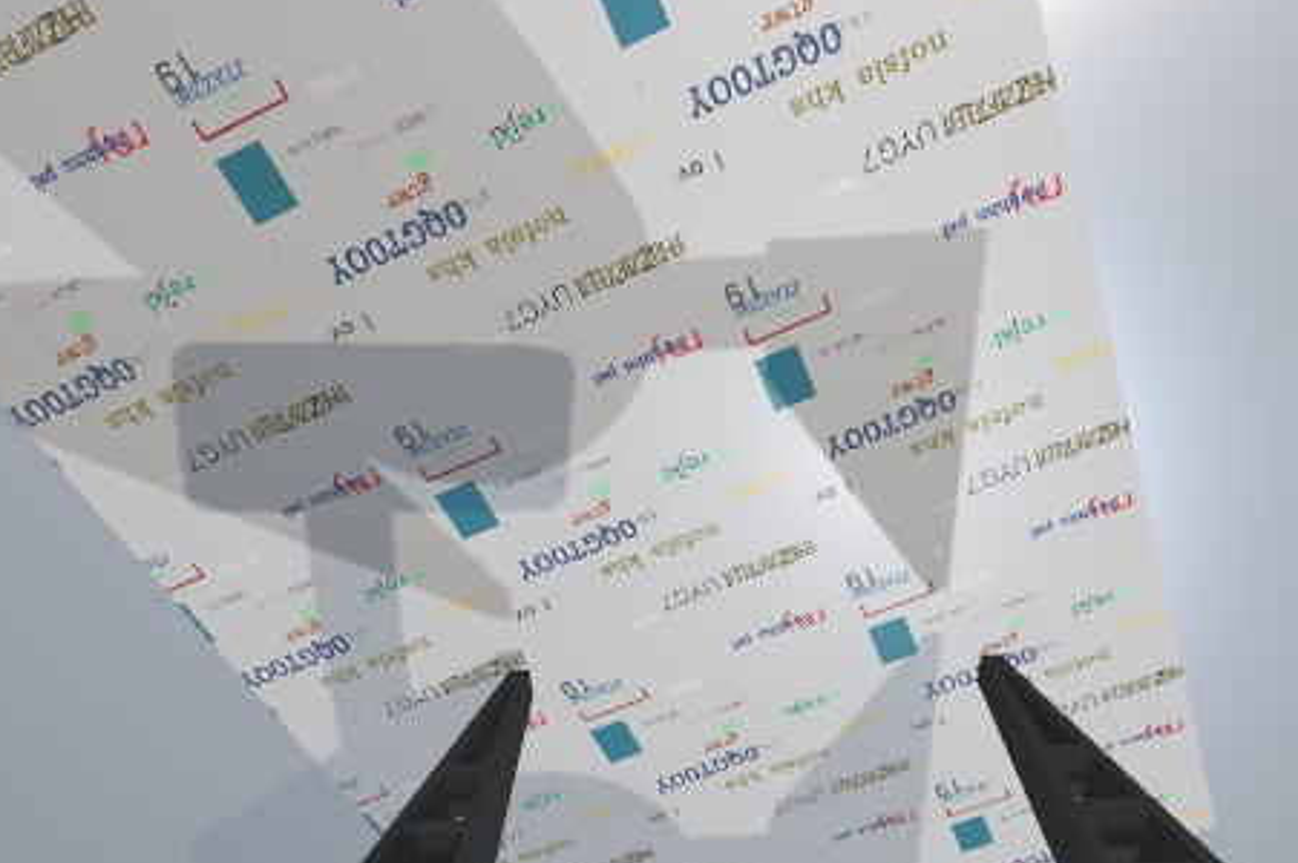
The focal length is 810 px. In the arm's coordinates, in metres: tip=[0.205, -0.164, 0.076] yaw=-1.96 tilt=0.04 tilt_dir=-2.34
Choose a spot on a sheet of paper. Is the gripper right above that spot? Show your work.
Sheet of paper: pixel (568, 320)
Going straight down, the gripper lands at: (746, 620)
Gap right in the picture ≈ -0.034 m
Gap up in the picture ≈ 0.075 m
Picture right, in the arm's axes = (cos(yaw), sin(yaw)) = (cos(-1.96), sin(-1.96)) = (-0.379, -0.925)
Picture up, in the arm's axes = (-sin(yaw), cos(yaw)) = (0.925, -0.379)
Move = gap right * picture right + gap up * picture up = -0.034 * (-0.379, -0.925) + 0.075 * (0.925, -0.379) = (0.082, 0.003) m
Target = tip + move = (0.205, -0.164) + (0.082, 0.003) = (0.287, -0.161) m
Distance to move = sqrt(0.082^2 + 0.003^2) = 0.082 m
Lined up (within 0.02 m)? 0.082 >= 0.02, so no
